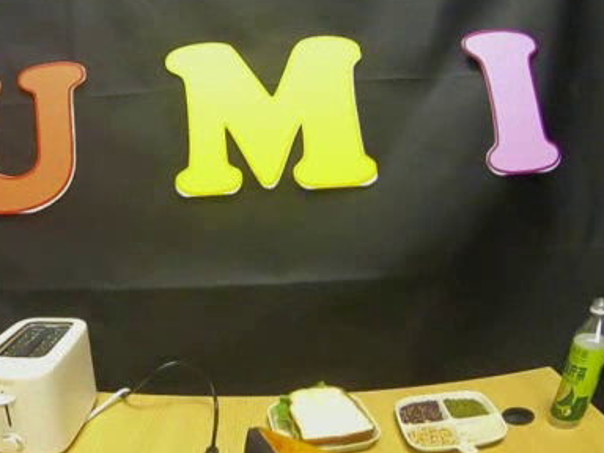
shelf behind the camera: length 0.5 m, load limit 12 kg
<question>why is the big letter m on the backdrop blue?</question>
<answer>it's not blue, it's yellow</answer>
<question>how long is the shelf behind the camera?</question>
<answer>the shelf behind the camera is 0.5 m long.</answer>
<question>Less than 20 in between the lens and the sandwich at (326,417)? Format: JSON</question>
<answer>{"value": false}</answer>
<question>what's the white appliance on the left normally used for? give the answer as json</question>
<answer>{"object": "toaster", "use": "toasting slices of bread"}</answer>
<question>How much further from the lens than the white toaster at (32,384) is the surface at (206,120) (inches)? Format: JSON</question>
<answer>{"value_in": 12.5}</answer>
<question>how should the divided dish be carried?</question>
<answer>keep it level so nothing spills</answer>
